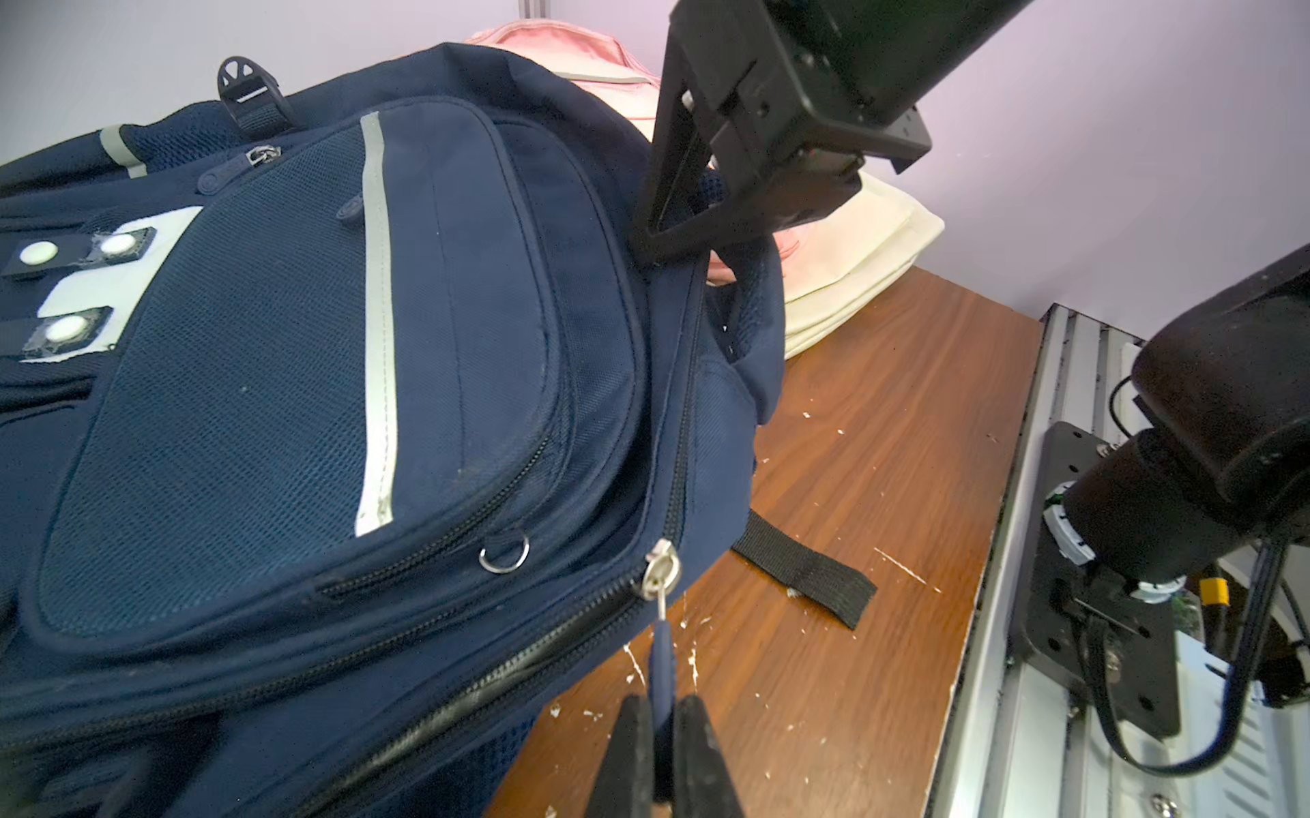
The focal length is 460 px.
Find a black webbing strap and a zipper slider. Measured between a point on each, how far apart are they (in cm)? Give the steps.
Black webbing strap: pixel (825, 581), depth ≈ 22.5 cm
Zipper slider: pixel (243, 163), depth ≈ 21.9 cm
Gap across the image ≈ 33.9 cm
Depth gap = 22.5 − 21.9 = 0.6 cm
Straight-line distance = √(gap across the image² + depth gap²) = √(33.9² + 0.6²) = 33.9 cm
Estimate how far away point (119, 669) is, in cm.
9.2
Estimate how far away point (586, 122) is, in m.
0.21
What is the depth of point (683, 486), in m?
0.12
